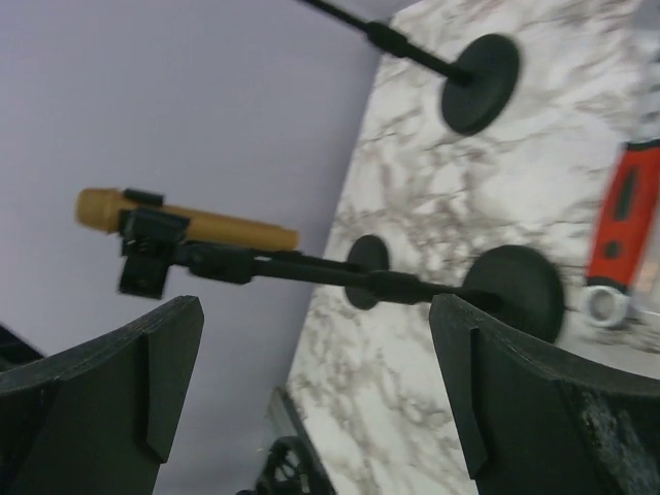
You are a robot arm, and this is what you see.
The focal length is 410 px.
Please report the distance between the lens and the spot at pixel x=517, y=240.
0.373 m.

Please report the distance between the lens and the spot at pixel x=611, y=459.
0.058 m.

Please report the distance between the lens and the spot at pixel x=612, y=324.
0.280 m.

